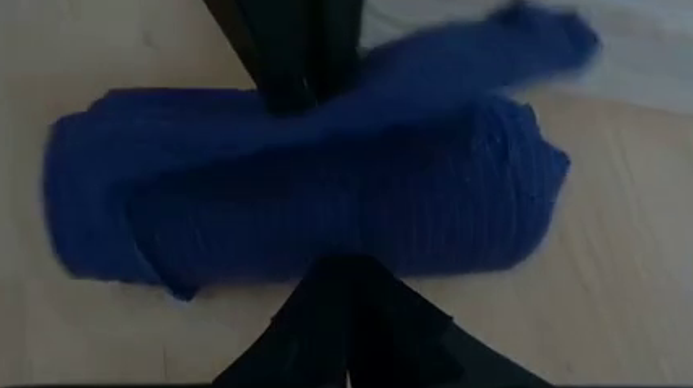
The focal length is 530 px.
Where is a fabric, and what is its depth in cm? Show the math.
Pixel: (204, 191)
Edge pixels: (52, 237), (537, 128)
Apparent size = sqrt((537 - 52)^2 + (237 - 128)^2) = 497 px
Real size: about 10.6 cm
Distance from the camera = focal length * real size / apparent size = 530 * 10.6 / 497 = 11.3 cm
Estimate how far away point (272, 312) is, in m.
0.14
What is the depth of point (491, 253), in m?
0.12
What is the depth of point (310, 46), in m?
0.10
